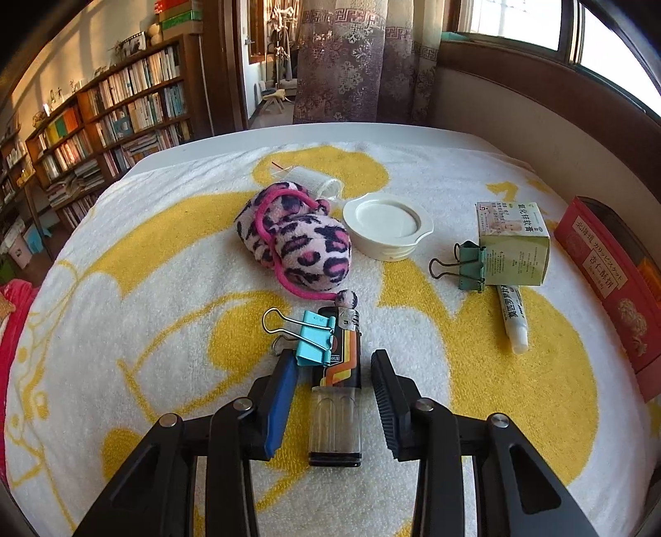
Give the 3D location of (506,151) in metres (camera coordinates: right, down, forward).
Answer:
(0.413, -0.332, 0.434)

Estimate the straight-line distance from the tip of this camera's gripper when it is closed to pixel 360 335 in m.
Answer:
0.02

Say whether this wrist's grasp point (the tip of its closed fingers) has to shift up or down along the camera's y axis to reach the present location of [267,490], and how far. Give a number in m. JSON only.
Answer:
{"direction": "down", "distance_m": 0.053}

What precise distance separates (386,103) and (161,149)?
1.35 meters

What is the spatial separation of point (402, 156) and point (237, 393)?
0.33 m

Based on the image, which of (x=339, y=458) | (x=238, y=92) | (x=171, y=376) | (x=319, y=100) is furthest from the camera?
(x=238, y=92)

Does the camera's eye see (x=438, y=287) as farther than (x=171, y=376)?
Yes

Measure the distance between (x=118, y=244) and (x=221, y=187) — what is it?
126 mm

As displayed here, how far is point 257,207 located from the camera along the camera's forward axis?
0.15 metres

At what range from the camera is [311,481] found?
88 millimetres

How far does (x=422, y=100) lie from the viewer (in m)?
0.65

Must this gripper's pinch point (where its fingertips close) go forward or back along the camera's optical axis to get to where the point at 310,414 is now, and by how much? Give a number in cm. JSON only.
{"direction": "back", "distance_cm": 2.6}

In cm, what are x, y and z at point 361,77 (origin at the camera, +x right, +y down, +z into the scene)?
(7.2, -56.3, 49.3)

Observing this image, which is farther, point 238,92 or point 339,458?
point 238,92

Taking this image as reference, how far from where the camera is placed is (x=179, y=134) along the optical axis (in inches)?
42.65

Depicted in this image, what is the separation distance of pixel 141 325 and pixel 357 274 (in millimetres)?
152

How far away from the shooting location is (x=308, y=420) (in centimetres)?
10.6

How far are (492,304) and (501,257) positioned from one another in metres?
0.03

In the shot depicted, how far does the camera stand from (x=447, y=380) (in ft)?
0.39

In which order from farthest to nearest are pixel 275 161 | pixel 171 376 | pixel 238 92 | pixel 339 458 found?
1. pixel 238 92
2. pixel 275 161
3. pixel 171 376
4. pixel 339 458

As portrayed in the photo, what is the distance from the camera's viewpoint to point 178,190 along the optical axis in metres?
0.24

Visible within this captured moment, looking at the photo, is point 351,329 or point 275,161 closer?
point 351,329

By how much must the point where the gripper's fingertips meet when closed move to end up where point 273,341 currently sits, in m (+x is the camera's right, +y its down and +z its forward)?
(-0.032, -0.008, 0.001)

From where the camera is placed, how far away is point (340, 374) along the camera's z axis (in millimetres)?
110

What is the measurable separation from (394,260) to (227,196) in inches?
6.84

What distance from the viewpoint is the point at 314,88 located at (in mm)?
569

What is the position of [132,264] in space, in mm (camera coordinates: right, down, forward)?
(-173, -22, 167)
